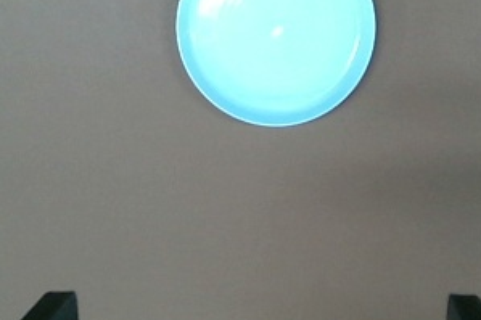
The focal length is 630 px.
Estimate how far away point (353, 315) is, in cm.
62.9
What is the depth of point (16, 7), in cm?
59.6
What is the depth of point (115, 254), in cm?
62.1
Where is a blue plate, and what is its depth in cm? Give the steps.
Location: (275, 10)
Edges: (177, 26), (375, 26)
Span in pixels = 375 - 177 = 198 px
True span ≈ 18.6 cm
Distance from the camera = focal length × true span / span in pixels = 630 × 18.6 / 198 = 59.2 cm
